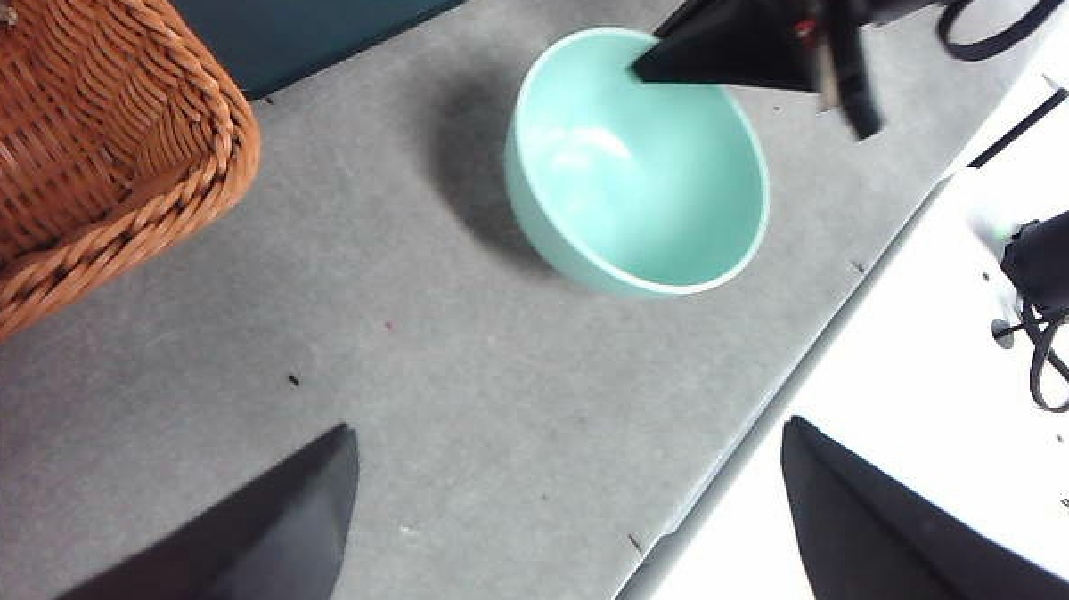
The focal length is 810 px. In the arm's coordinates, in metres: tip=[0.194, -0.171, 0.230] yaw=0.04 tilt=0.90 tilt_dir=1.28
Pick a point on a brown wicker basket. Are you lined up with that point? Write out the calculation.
Brown wicker basket: pixel (122, 132)
Going straight down, the gripper lands at: (358, 577)
Error right in the image ≈ -0.107 m
Error up in the image ≈ 0.145 m
Image right, in the arm's axes = (cos(yaw), sin(yaw)) = (cos(0.04), sin(0.04)) = (0.999, 0.040)
Image up, in the arm's axes = (-sin(yaw), cos(yaw)) = (-0.040, 0.999)
Move = error right · image right + error up · image up = -0.107 · (0.999, 0.040) + 0.145 · (-0.040, 0.999) = (-0.113, 0.141) m
Goal = tip + move = (0.194, -0.171) + (-0.113, 0.141) = (0.081, -0.030) m
Length of the move = √((-0.113)² + 0.141²) = 0.181 m
Lined up (within 0.02 m)? 0.181 ≥ 0.02, so no
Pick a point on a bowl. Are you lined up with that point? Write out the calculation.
Bowl: pixel (636, 180)
Going straight down, the gripper lands at: (358, 577)
Error right in the image ≈ 0.111 m
Error up in the image ≈ 0.185 m
Image right, in the arm's axes = (cos(yaw), sin(yaw)) = (cos(0.04), sin(0.04)) = (0.999, 0.040)
Image up, in the arm's axes = (-sin(yaw), cos(yaw)) = (-0.040, 0.999)
Move = error right · image right + error up · image up = 0.111 · (0.999, 0.040) + 0.185 · (-0.040, 0.999) = (0.103, 0.189) m
Goal = tip + move = (0.194, -0.171) + (0.103, 0.189) = (0.297, 0.018) m
Length of the move = √(0.103² + 0.189²) = 0.215 m
Lined up (within 0.02 m)? 0.215 ≥ 0.02, so no
